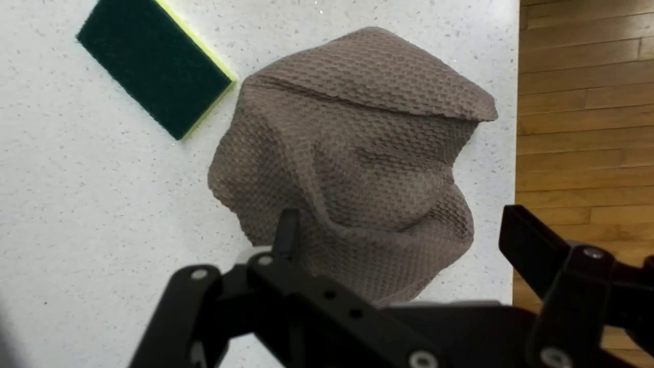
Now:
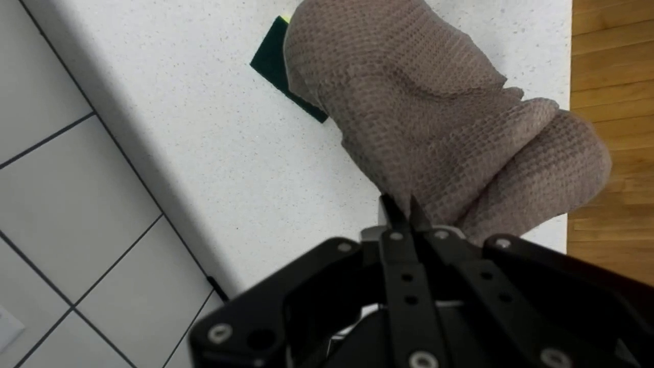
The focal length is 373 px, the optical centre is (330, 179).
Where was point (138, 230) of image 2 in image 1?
out of view
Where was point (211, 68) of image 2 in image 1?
[26, 44]
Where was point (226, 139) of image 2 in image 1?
[40, 158]
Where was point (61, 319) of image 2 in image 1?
out of view
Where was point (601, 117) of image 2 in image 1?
hidden
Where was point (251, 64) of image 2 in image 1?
[78, 37]
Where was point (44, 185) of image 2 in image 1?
out of view
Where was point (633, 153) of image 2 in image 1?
hidden
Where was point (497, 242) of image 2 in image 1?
on the gripper
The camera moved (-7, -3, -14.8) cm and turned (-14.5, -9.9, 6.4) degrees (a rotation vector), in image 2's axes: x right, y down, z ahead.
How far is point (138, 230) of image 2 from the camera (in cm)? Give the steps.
Match in image 1: out of view, so can't triangulate
Depth by eye ~ 62.5 cm
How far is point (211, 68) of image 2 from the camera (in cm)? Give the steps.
Match in image 1: (26, 44)
Lens distortion: small
Corrected for the turn = (26, 44) rotated by (14.5, 9.9, -6.4) degrees = (77, -17)
Disparity in x = 77 - 211 = -134 px
Pixels from centre = 77 - 330 = -253 px
Depth = (focal length * move right - pixels from centre * move ahead) / disparity = (373 * (-7) - (-253) * (-14.8)) / (-134) = (-2611 - 3744.4) / (-134) = -6355.4 / (-134) = 47.4 cm
